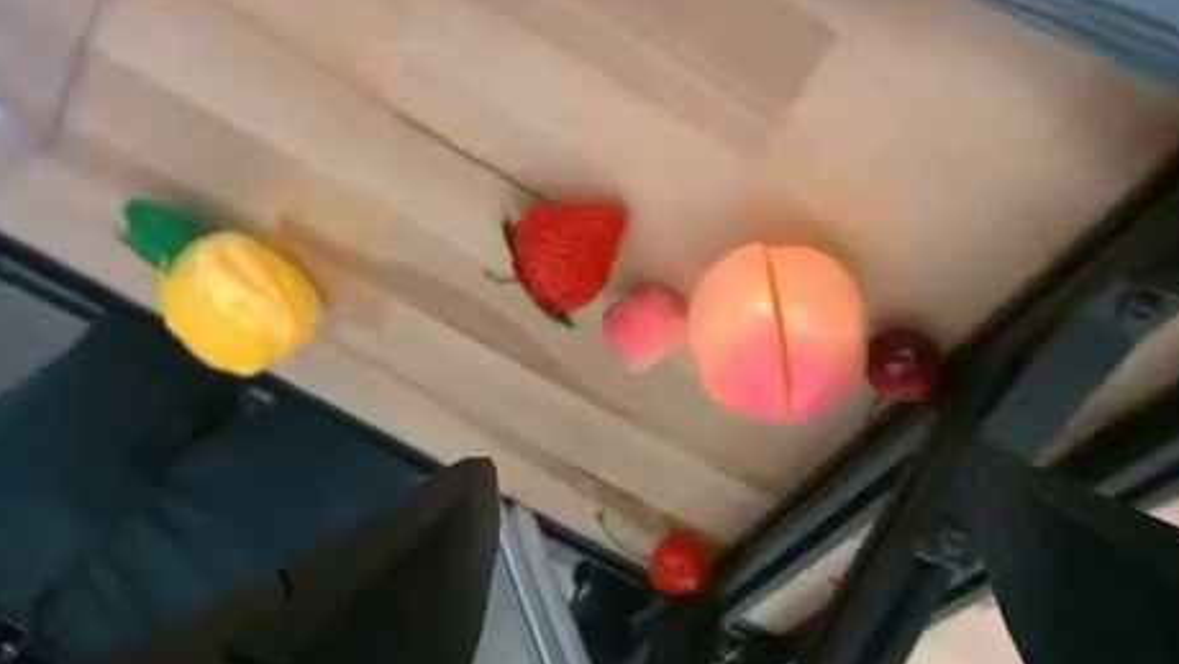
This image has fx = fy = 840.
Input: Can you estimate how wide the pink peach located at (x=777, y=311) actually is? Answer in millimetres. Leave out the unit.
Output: 52
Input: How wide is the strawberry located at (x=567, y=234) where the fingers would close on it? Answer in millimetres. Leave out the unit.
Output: 38
